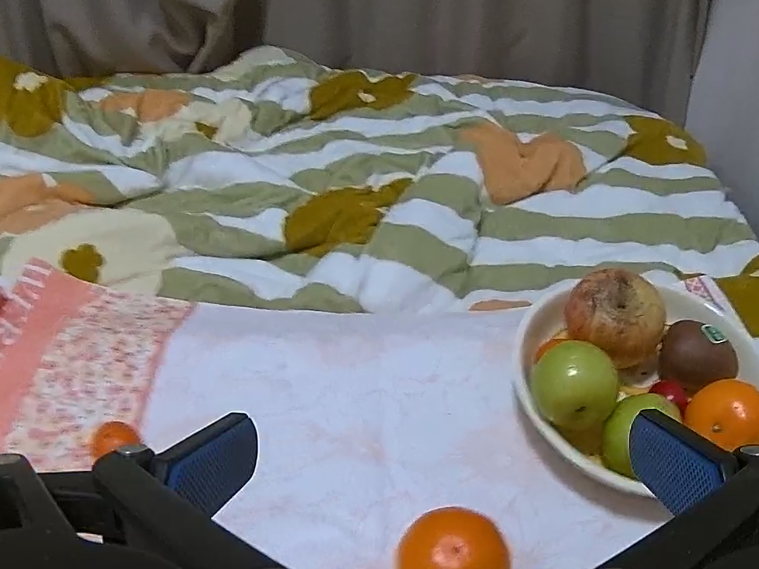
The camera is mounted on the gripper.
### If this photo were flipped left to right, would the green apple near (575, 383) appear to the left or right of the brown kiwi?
Right

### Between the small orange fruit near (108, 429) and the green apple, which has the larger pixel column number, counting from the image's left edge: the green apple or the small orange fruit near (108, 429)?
The green apple

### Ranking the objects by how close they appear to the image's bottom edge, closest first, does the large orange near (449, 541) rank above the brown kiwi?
Yes

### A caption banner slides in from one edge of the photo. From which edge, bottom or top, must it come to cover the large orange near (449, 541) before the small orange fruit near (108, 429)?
Bottom

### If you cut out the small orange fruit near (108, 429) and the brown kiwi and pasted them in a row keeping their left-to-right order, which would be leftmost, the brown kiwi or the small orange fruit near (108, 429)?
The small orange fruit

